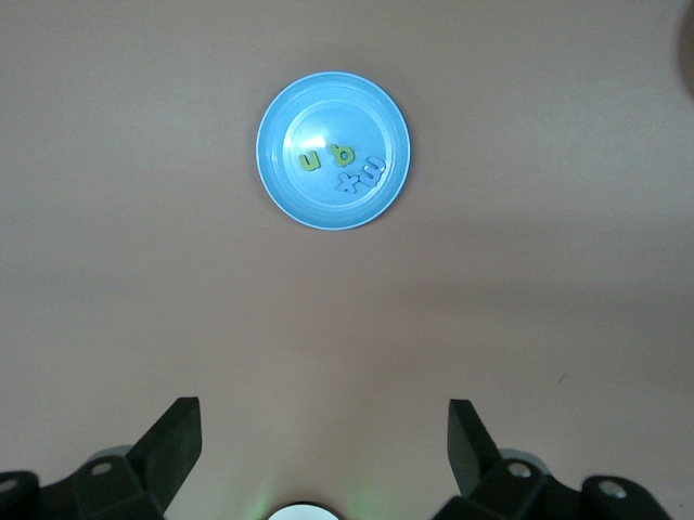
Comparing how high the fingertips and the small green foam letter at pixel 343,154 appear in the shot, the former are lower.
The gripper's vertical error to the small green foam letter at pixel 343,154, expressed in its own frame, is 17 centimetres up.
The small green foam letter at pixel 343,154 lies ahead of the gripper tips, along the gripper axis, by 41 centimetres.
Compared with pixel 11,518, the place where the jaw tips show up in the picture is higher.
